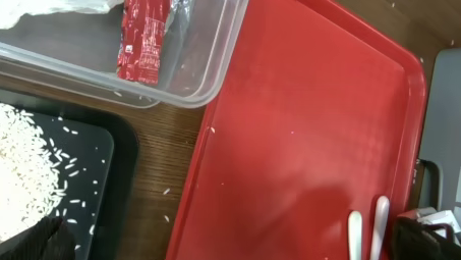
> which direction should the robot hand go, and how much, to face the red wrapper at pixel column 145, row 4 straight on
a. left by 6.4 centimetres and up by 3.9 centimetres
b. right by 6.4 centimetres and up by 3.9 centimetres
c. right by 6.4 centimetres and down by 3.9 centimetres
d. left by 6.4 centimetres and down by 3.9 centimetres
a.
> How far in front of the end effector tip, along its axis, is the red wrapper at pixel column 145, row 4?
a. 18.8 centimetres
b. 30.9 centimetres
a.
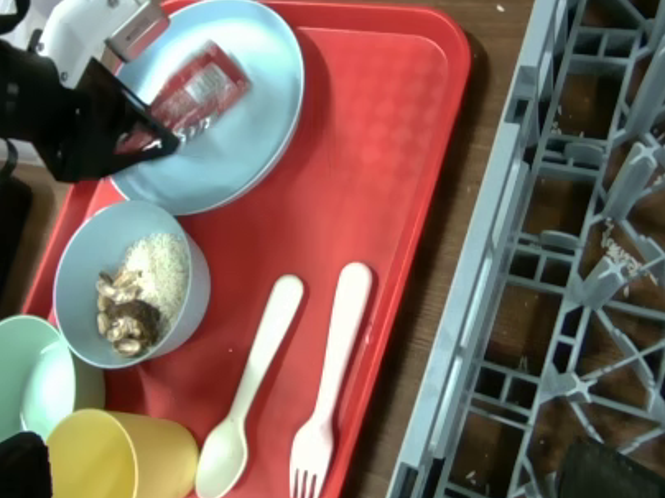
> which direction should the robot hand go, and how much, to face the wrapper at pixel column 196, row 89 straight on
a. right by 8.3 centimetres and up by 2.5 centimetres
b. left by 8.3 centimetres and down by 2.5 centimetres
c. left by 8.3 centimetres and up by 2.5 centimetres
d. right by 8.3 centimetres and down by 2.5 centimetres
c.
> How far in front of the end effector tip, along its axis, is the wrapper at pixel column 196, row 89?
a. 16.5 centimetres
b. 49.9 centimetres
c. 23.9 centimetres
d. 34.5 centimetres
d.
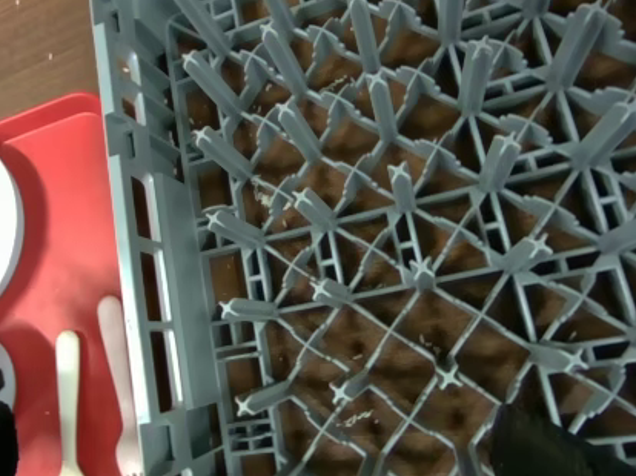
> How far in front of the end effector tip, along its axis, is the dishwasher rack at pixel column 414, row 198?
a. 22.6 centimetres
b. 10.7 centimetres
a.
